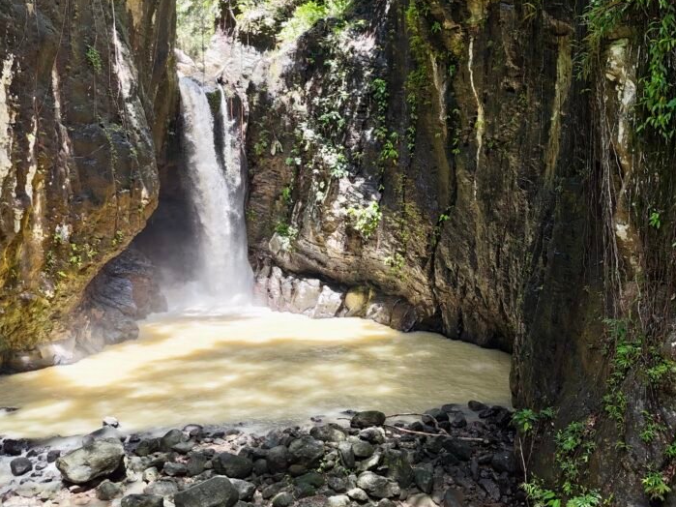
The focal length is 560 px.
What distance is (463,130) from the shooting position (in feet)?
31.9

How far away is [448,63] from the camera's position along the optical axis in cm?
983

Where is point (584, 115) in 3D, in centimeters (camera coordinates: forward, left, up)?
(477, -217, 121)

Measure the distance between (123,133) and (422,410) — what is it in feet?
20.6

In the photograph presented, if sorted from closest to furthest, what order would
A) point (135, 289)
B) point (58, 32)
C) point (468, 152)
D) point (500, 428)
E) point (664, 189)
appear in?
point (664, 189) < point (500, 428) < point (58, 32) < point (468, 152) < point (135, 289)

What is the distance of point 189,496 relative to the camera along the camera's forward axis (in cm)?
480

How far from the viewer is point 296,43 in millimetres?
13228

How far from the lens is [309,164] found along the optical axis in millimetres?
12676

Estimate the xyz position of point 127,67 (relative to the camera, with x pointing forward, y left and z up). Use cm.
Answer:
(941, 339, 302)

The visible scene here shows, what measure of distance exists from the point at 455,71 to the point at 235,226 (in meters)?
7.15

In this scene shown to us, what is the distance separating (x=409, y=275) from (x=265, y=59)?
656cm

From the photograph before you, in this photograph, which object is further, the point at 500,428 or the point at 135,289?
the point at 135,289

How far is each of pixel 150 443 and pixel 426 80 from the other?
7.83 metres

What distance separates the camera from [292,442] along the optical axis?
5654 millimetres

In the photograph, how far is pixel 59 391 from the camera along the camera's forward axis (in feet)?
25.7

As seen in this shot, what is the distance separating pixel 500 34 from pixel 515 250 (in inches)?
130

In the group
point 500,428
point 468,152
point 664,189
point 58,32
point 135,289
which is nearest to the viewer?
point 664,189

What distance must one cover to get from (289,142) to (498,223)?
19.8 ft

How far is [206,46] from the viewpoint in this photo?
17503 mm

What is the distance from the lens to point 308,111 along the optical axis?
12849 mm

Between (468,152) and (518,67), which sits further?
(468,152)

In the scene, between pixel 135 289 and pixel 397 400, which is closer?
pixel 397 400

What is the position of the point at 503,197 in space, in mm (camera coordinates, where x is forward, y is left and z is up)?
(8704, -2626, 882)
